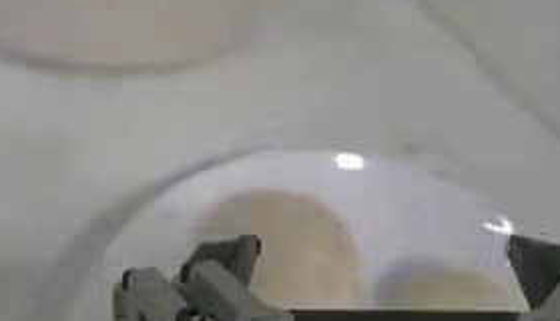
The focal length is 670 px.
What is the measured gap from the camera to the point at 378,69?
51.8cm

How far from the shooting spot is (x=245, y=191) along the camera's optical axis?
1.208ft

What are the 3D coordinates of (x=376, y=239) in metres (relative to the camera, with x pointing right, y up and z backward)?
(0.057, -0.046, -0.389)

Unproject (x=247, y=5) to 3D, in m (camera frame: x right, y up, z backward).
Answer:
(-0.021, 0.104, -0.441)

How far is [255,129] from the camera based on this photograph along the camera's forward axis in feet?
1.414

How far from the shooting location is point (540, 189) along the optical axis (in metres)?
0.479

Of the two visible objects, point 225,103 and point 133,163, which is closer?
point 133,163

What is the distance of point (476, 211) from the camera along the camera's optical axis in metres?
0.414

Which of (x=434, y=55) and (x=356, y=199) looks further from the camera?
(x=434, y=55)

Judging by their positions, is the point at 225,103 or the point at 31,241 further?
the point at 225,103

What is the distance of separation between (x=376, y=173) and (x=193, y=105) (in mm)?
123

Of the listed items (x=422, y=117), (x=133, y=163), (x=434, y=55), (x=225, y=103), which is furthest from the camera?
(x=434, y=55)

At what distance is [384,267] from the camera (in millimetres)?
380

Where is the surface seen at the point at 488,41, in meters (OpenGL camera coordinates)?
(0.189, 0.108, -0.579)

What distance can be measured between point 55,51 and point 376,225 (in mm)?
214

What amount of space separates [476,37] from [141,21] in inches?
12.82

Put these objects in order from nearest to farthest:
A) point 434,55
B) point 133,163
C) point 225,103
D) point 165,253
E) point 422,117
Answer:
1. point 165,253
2. point 133,163
3. point 225,103
4. point 422,117
5. point 434,55

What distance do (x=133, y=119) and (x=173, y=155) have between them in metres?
0.034

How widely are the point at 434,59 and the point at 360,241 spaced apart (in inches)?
9.08

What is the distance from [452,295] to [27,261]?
22.4cm

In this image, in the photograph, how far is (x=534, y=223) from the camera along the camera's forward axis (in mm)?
453

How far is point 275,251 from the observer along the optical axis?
36.2 cm

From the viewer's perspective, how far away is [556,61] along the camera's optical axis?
1.752ft
